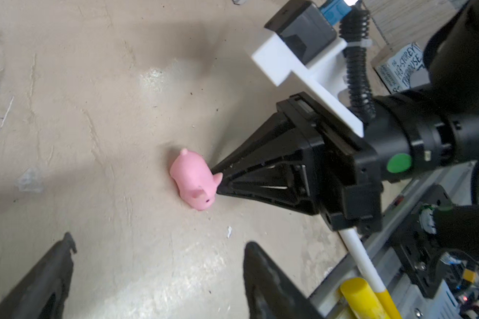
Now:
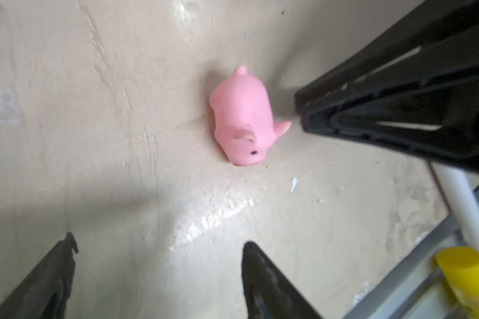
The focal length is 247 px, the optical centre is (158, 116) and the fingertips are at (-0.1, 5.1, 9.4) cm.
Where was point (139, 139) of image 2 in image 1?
[120, 200]
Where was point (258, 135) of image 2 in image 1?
[208, 195]
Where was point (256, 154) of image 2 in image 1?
[204, 208]
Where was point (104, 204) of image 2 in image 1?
[95, 248]
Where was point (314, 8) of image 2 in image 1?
[238, 106]
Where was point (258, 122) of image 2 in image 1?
[206, 186]
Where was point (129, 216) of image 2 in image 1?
[113, 256]
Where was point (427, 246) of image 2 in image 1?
[334, 279]
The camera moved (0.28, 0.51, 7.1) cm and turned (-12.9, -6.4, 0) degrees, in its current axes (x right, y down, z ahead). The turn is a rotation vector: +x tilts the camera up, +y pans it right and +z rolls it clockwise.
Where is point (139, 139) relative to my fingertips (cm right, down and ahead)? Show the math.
Match in image 1: (120, 200)
Lens distortion: small
Without the rotation = (120, 200) rotated by (12.9, 6.4, 0) degrees = (149, 141)
Disparity in x = 149 − 139 = 10 px
Pixels from centre = 149 − 158 = -9 px
Depth = (focal length × move right − pixels from centre × move ahead) / disparity = (247 × 0.28 − (-9) × 7.1) / 10 = (69.16 − (-63.9)) / 10 = 133.06 / 10 = 13.3 cm
Right of the camera = (x − centre x) × depth / focal length = (139 − 158) × 13.3 / 247 = -1.0 cm
Down from the camera = (y − centre y) × depth / focal length = (139 − 116) × 13.3 / 247 = 1.2 cm
From the fingertips = (right, down, depth) − fingertips = (-1.0, 1.2, 13.3) − (-0.1, 5.1, 9.4) = (-0.9, -3.9, 3.9) cm
If I closed now, would that point be between the fingertips? no
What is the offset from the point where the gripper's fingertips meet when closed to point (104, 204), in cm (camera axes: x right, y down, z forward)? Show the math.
Match in image 1: (95, 248)
Lens distortion: small
Without the rotation = (95, 248) rotated by (12.9, 6.4, 0) degrees = (128, 181)
Disparity in x = 128 − 104 = 24 px
Pixels from centre = 128 − 158 = -30 px
Depth = (focal length × move right − pixels from centre × move ahead) / disparity = (247 × 0.28 − (-30) × 7.1) / 24 = (69.16 − (-213)) / 24 = 282.16 / 24 = 11.8 cm
Right of the camera ≈ -2.6 cm
Down from the camera ≈ 4.0 cm
From the fingertips = (right, down, depth) − fingertips = (-2.6, 4.0, 11.8) − (-0.1, 5.1, 9.4) = (-2.5, -1.1, 2.4) cm
If I closed now, would that point be between the fingertips? no
